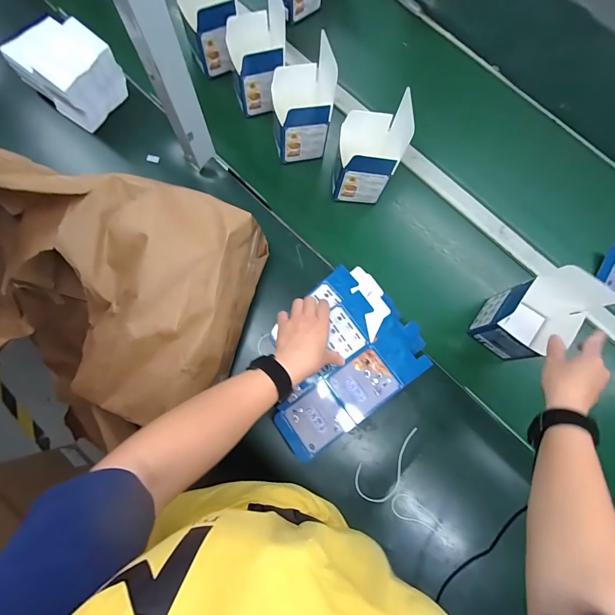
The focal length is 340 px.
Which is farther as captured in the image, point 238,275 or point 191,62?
point 191,62

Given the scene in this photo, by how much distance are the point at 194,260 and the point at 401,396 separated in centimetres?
38.5

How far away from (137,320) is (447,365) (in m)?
0.51

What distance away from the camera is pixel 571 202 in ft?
2.11

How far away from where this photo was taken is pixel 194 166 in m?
0.62

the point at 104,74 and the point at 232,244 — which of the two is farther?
the point at 104,74

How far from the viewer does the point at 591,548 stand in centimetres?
30.1

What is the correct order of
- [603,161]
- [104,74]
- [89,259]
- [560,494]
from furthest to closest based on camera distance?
[603,161]
[104,74]
[89,259]
[560,494]

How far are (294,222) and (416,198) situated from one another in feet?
0.82

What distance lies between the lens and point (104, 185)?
457mm

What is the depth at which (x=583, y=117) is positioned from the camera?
0.67m

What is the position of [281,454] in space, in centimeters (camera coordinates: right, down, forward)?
(-4.1, 23.4, 54.8)

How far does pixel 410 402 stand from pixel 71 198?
1.868 feet

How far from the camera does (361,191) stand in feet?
1.95

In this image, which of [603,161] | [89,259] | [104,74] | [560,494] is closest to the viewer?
[560,494]

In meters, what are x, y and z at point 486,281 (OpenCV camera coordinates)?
(0.318, -0.046, 0.610)

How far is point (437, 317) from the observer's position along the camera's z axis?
62.6cm

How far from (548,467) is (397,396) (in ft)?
0.74

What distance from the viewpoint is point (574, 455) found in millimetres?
354

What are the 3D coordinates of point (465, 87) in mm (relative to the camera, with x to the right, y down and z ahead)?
(315, -439, 686)

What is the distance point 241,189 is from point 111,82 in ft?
0.90

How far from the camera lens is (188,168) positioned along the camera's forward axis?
0.62 meters
